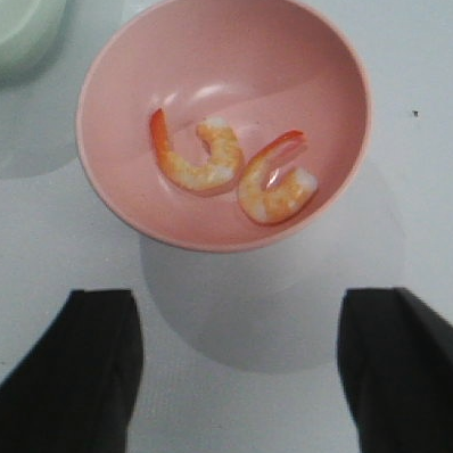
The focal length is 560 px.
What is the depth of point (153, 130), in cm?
30.5
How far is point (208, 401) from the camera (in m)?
0.265
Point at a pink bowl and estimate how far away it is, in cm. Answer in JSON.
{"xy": [246, 56], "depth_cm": 30.7}
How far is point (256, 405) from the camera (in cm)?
26.3
